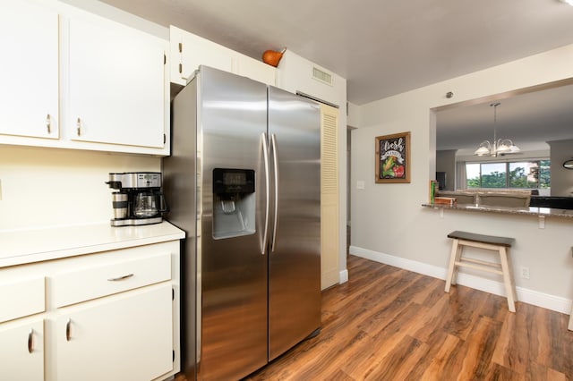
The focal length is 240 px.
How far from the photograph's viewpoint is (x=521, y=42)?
6.93 ft

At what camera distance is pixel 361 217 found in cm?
385

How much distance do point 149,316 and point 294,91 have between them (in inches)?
83.9

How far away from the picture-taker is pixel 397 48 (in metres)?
2.26

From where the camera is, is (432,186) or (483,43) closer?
(483,43)

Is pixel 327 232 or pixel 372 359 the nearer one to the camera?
pixel 372 359

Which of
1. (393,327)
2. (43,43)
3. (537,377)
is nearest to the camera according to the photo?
(43,43)

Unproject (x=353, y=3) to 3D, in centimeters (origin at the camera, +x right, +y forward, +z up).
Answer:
(48, 168, 134)

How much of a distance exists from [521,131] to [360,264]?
242 inches

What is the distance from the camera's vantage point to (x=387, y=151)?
11.4 feet

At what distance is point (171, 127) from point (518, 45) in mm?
3108

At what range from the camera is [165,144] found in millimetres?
1633

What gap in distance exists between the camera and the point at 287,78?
2264 millimetres

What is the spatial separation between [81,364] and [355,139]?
3.87 m

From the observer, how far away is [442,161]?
979 centimetres

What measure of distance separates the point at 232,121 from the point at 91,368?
140 cm

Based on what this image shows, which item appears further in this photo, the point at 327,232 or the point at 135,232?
the point at 327,232

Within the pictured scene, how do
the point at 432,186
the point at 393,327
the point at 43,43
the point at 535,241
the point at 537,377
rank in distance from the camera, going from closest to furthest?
the point at 43,43, the point at 537,377, the point at 393,327, the point at 535,241, the point at 432,186

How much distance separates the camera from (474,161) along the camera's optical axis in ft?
32.4

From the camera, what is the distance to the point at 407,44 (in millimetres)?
2180

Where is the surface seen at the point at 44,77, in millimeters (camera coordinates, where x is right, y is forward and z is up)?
(-1270, 1237, 594)

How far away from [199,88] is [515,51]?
295 cm

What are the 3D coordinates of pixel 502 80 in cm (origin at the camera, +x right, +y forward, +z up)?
(229, 250, 117)
